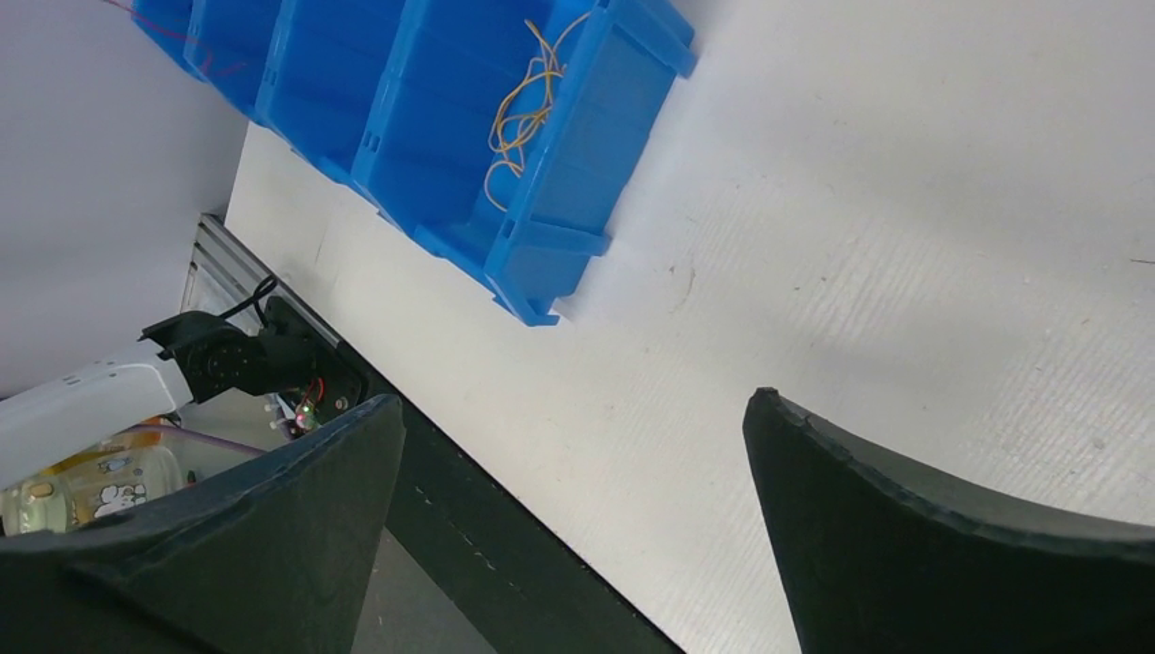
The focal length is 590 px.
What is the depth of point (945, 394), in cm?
32.4
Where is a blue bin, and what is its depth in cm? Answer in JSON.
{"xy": [523, 248], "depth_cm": 36.2}
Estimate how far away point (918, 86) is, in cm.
32.6
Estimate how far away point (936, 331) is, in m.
0.325
